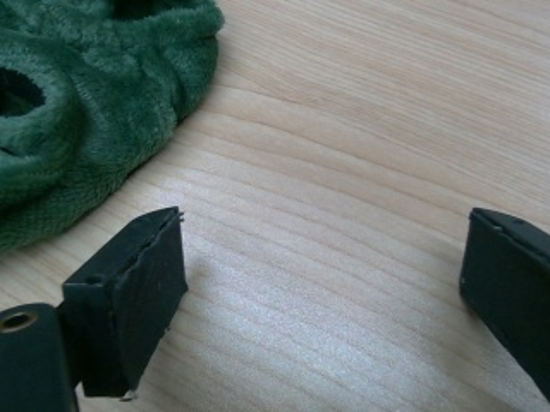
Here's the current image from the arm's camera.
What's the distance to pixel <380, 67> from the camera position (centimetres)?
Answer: 14.1
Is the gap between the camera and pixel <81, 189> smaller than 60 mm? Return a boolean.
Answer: False
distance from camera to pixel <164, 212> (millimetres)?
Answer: 86
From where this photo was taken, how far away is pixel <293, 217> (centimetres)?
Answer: 11.1
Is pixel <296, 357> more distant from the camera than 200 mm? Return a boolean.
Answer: False
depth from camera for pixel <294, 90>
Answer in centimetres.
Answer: 13.7
